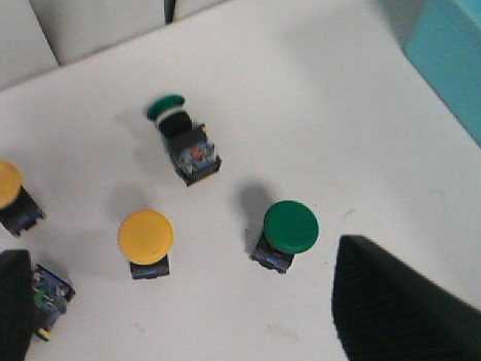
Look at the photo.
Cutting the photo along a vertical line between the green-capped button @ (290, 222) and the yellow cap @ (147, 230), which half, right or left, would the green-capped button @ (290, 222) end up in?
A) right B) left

A

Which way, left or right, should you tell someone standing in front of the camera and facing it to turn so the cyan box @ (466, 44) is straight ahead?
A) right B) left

B

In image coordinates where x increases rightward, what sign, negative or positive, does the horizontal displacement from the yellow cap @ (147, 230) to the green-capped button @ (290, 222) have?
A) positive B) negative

A

